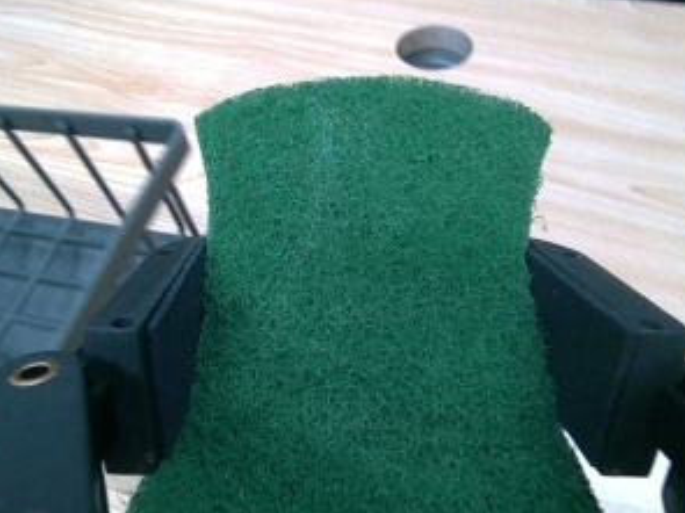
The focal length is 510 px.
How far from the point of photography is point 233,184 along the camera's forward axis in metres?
0.085

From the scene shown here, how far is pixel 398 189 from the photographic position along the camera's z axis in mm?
81

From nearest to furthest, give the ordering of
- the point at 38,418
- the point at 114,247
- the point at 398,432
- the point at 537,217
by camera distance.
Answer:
the point at 38,418 < the point at 398,432 < the point at 114,247 < the point at 537,217

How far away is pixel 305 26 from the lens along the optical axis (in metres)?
0.364

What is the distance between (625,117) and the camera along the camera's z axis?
0.287 metres

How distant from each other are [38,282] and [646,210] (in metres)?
0.292

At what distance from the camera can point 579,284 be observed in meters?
0.077

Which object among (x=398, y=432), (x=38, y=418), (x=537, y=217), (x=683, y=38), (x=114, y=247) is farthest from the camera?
(x=683, y=38)

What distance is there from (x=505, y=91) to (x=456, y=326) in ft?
0.874

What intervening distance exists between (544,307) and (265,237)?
46 millimetres

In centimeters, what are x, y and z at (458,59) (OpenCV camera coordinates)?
(7.9, -13.6, 35.0)

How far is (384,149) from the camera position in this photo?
0.083 m

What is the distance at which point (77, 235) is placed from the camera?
0.242 metres

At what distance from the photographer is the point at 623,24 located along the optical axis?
1.098 feet

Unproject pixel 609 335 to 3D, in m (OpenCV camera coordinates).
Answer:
(0.036, 0.011, 0.069)

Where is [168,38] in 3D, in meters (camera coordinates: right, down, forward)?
(-0.131, -0.164, 0.372)

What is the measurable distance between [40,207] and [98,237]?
0.212 ft

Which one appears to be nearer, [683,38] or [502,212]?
[502,212]

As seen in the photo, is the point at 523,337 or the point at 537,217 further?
the point at 537,217

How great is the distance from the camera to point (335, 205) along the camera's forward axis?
0.081m

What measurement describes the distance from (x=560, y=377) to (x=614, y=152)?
23.6 centimetres

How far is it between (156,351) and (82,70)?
0.367 m
